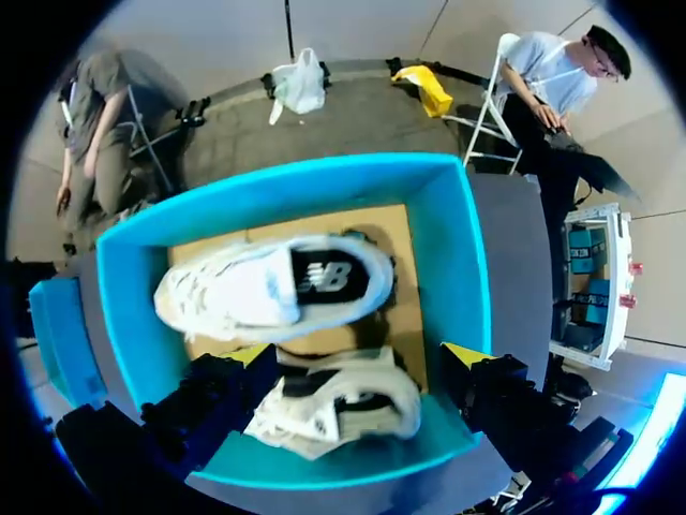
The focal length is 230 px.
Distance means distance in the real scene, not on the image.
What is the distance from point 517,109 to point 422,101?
67.6 cm

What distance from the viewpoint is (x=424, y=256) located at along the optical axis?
260 millimetres

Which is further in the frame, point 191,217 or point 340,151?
point 340,151

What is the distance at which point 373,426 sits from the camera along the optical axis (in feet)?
0.598

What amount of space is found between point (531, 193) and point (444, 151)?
98.5 cm

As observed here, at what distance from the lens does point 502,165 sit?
1.196 meters

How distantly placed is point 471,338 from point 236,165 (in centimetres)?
125.0

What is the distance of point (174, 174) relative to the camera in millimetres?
937

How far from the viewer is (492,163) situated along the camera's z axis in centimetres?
118.9

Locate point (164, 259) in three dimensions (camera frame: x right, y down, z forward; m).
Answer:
(-0.280, -0.007, 0.237)

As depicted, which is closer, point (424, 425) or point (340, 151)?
point (424, 425)

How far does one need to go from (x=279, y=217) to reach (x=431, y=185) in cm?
17.1

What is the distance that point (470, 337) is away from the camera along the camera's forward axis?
185 mm

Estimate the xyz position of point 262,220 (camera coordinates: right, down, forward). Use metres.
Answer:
(-0.113, -0.051, 0.246)

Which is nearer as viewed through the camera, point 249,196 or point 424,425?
point 249,196

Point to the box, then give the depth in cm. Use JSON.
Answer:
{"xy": [457, 268], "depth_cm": 19.4}

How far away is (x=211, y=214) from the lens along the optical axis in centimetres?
17.8

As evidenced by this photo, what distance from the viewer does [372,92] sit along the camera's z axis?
43.33 inches
